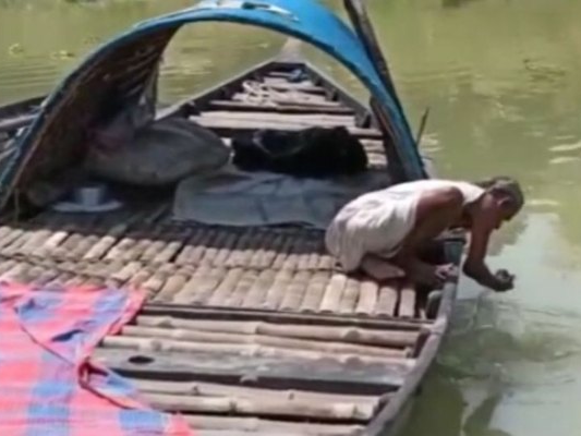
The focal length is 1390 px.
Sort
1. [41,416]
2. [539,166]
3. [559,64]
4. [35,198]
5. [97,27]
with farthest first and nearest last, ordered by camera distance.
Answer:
[97,27], [559,64], [539,166], [35,198], [41,416]

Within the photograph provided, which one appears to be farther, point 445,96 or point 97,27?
point 97,27

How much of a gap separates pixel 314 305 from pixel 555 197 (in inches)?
143

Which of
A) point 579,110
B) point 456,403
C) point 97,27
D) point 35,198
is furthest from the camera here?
point 97,27

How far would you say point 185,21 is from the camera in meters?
5.77

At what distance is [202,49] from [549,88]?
456cm

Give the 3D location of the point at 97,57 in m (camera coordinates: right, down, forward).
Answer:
(-0.83, -0.69, 5.99)

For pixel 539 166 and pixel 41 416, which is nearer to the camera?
pixel 41 416

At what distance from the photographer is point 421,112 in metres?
11.2

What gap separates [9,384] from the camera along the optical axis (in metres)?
4.07

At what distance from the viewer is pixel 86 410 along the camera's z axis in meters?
3.88

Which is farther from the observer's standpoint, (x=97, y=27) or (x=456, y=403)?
(x=97, y=27)

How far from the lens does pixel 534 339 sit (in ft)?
18.8

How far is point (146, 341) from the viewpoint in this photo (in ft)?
14.7

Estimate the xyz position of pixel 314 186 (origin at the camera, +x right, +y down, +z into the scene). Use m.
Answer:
(0.11, -0.14, 6.37)

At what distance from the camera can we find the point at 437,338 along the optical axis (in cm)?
437

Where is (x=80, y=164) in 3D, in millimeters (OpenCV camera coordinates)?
(-1017, -261, 6720)

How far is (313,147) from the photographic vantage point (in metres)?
6.67

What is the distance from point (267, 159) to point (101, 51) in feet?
3.78

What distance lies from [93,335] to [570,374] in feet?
6.30

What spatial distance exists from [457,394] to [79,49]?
35.6ft

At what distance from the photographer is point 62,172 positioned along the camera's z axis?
21.5 ft

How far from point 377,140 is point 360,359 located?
362 cm
